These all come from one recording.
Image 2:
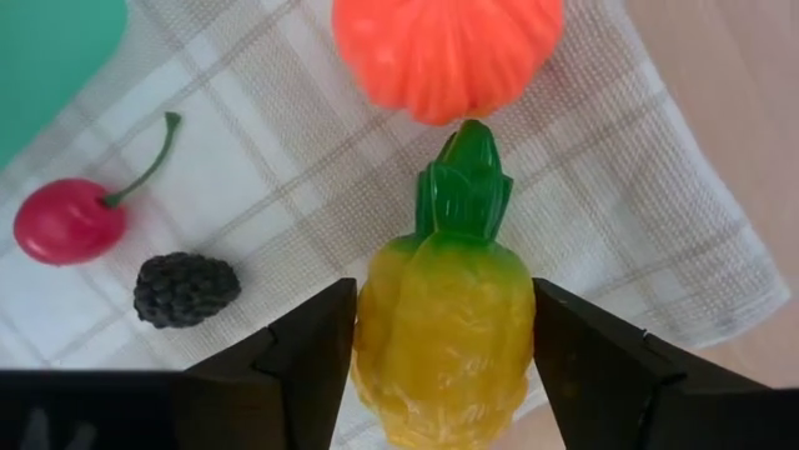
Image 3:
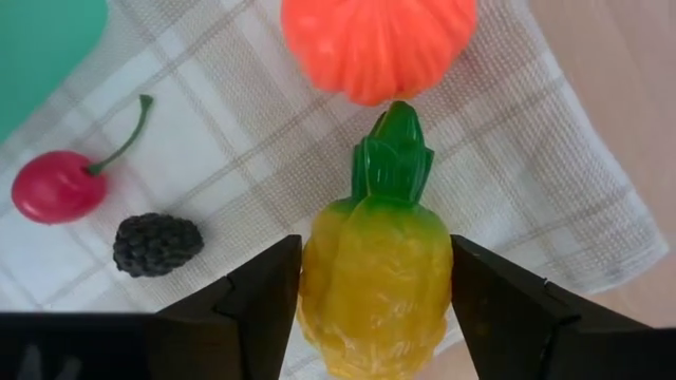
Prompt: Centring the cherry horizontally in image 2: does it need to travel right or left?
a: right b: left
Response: a: right

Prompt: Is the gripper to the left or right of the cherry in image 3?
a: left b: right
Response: b: right

